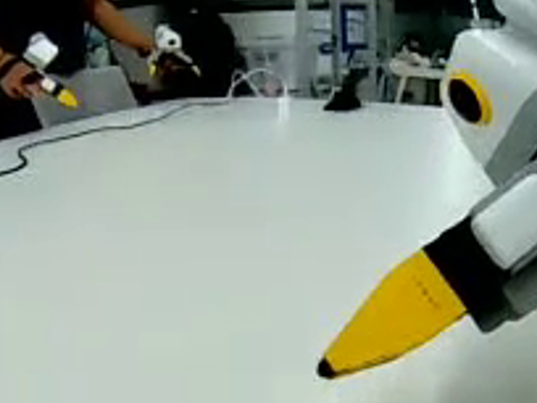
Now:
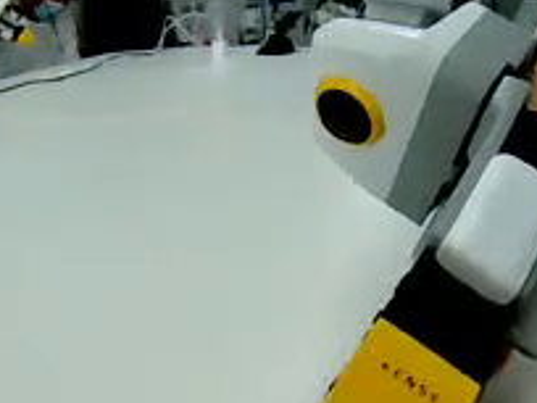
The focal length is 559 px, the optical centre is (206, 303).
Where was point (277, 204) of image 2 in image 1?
[311, 278]
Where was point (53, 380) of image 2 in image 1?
out of view
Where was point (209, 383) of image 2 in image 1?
out of view
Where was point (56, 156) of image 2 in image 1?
[117, 214]
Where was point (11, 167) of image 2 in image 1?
[75, 221]
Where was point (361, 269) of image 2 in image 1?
hidden
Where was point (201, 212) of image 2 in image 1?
[239, 282]
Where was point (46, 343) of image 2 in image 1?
[85, 398]
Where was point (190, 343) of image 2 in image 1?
out of view
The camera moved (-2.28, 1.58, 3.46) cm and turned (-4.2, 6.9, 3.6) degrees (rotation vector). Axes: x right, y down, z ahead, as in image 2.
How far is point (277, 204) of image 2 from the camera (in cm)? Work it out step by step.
Match in image 1: (311, 278)
Lens distortion: small
With the camera's turn undone = (311, 278) rotated by (4.2, -6.9, -3.6) degrees = (240, 233)
Parallax in x = 240 - 277 = -37 px
Pixels from centre = 240 - 206 = 34 px
Depth = (focal length * move right - pixels from centre * move ahead) / parallax = (559 * (-2.28) - 34 * 3.46) / (-37) = (-1274.52 - 117.64) / (-37) = -1392.16 / (-37) = 37.6 cm
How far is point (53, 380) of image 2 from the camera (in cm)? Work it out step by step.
Match in image 1: out of view, so can't triangulate
Depth by eye ≈ 21.8 cm
